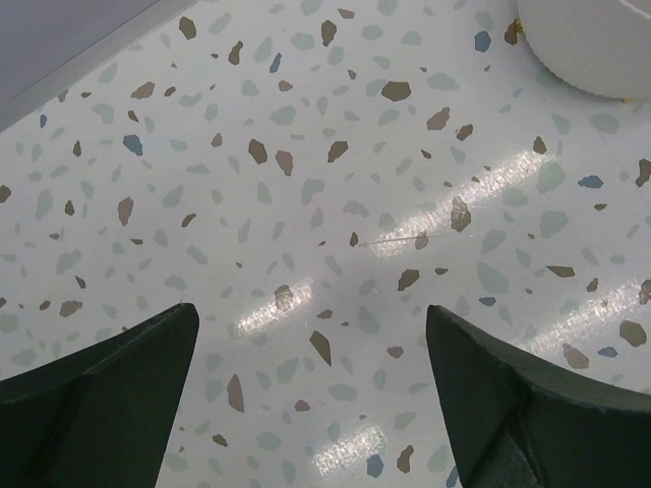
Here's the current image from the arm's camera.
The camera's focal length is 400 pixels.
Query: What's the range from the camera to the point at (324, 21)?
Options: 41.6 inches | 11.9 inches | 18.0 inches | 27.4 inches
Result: 11.9 inches
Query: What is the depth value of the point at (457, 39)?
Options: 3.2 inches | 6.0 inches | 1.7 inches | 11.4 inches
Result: 11.4 inches
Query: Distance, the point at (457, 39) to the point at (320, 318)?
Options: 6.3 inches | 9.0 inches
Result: 9.0 inches
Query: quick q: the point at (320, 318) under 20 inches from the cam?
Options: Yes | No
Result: Yes
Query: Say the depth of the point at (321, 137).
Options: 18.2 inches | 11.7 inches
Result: 11.7 inches
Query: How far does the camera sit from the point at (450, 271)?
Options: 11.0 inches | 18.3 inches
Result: 11.0 inches
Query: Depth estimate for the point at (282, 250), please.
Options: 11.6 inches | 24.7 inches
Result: 11.6 inches
